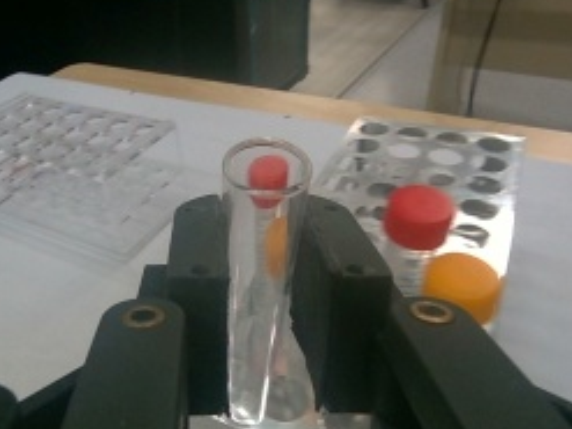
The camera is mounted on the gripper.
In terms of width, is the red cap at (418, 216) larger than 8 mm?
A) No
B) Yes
B)
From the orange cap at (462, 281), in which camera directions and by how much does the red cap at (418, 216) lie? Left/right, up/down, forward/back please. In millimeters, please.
6 mm left, then 19 mm up, then 15 mm forward
